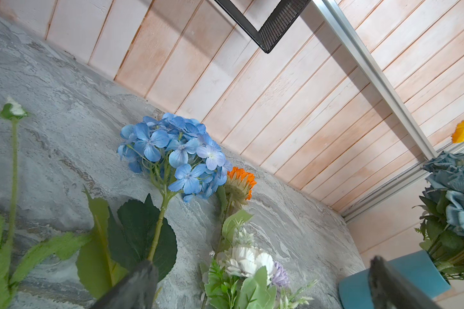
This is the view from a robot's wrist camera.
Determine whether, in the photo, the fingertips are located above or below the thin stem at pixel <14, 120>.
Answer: below
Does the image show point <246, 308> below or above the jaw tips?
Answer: below
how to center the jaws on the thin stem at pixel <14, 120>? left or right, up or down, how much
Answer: left by 274 millimetres and up by 3 millimetres
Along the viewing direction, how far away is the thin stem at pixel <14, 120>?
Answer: 243 millimetres
